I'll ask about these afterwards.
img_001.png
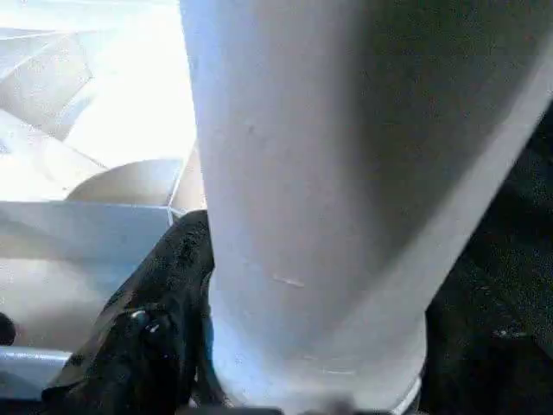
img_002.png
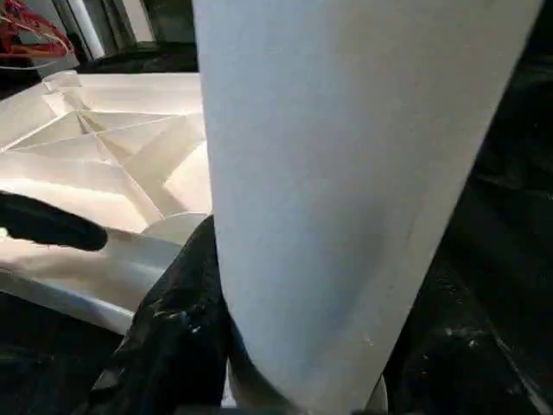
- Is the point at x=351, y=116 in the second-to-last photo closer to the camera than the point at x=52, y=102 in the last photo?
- Yep
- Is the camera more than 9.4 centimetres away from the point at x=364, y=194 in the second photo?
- Nope
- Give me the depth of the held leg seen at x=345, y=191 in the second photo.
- 4.8 centimetres
